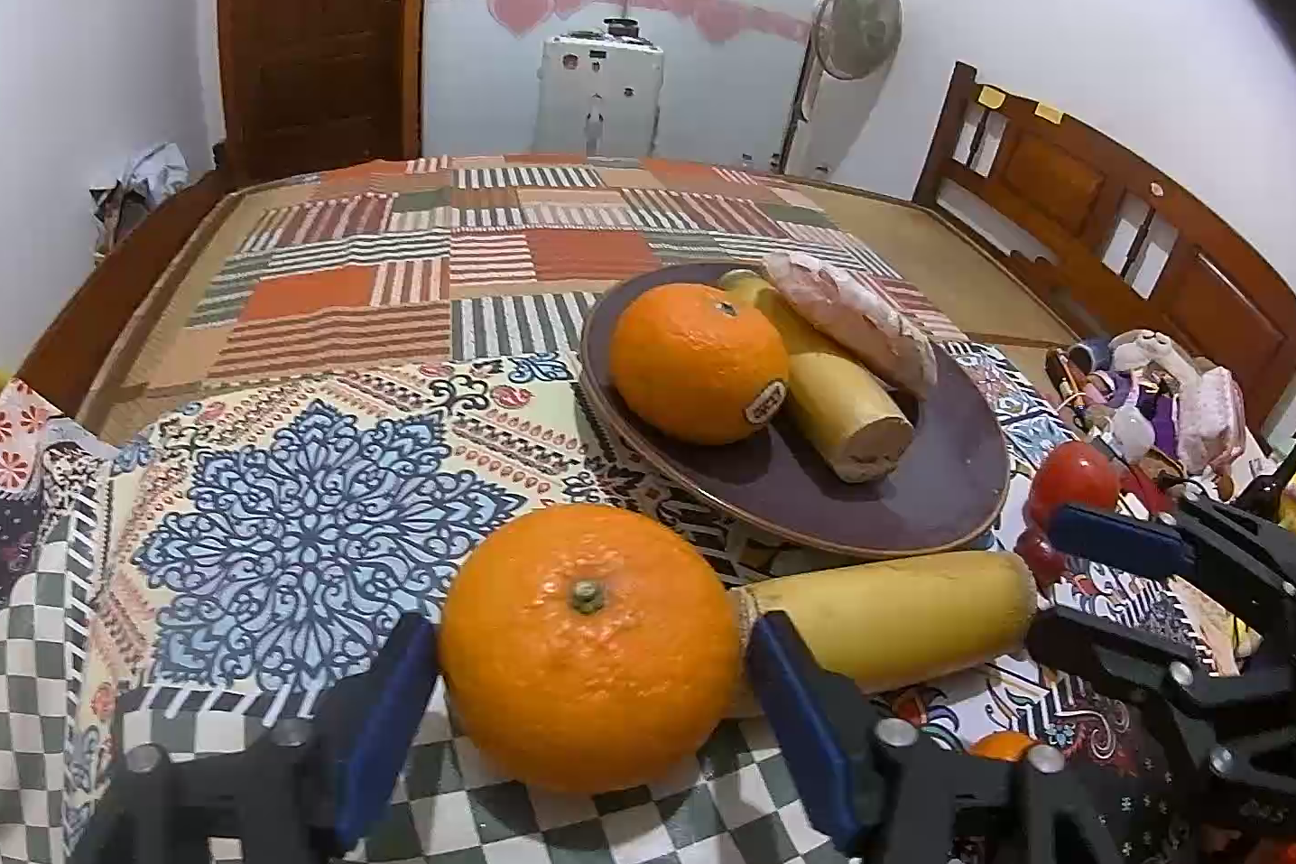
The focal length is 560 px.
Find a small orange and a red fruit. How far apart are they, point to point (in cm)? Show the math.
Small orange: at (697, 362), depth ≈ 16.9 cm
Red fruit: at (1073, 472), depth ≈ 17.9 cm
Offset in the image plane ≈ 18.4 cm
Depth offset = 17.9 - 16.9 = 1.0 cm
Distance = √(offset in the image plane² + depth offset²) = √(18.4² + 1.0²) = 18.4 cm
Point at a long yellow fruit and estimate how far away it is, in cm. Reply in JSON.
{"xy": [893, 623], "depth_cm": 12.6}
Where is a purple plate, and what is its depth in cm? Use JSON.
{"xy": [943, 497], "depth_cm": 18.8}
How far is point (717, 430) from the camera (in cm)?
17.7
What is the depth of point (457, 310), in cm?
60.7
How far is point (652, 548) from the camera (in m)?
0.116
